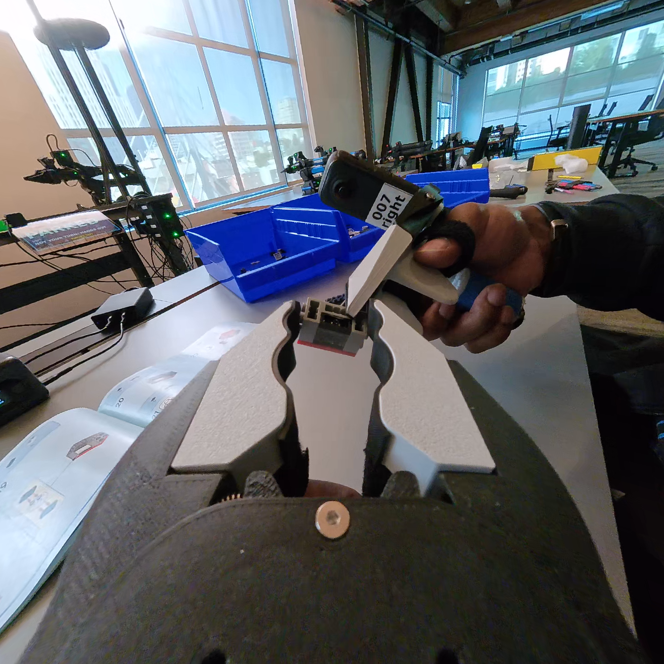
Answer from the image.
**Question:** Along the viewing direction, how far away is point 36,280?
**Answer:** 167.3 centimeters

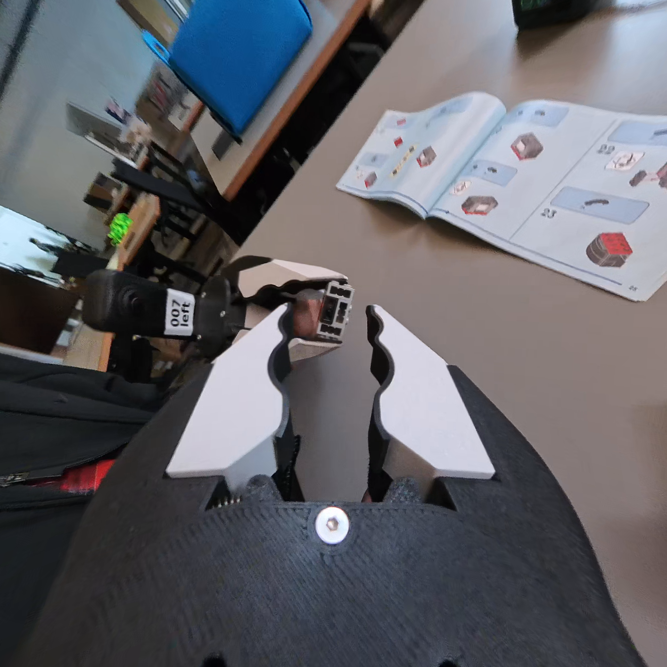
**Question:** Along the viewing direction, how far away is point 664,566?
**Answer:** 13.9 centimeters

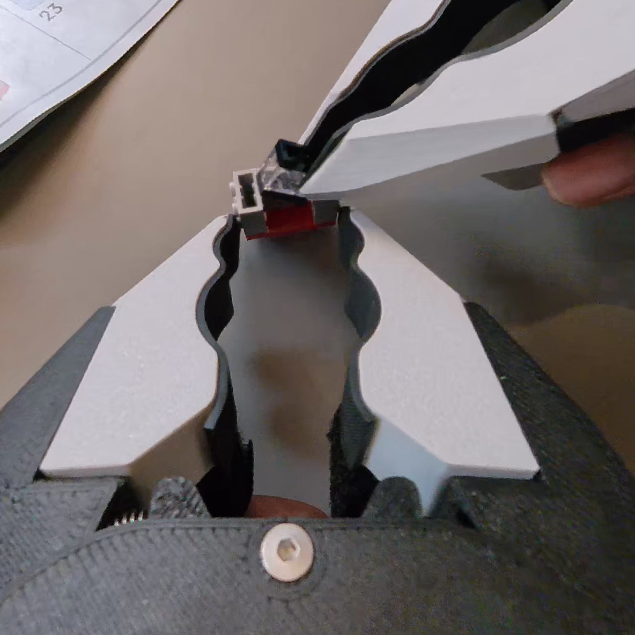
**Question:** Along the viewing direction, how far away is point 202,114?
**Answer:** 16.3 centimeters

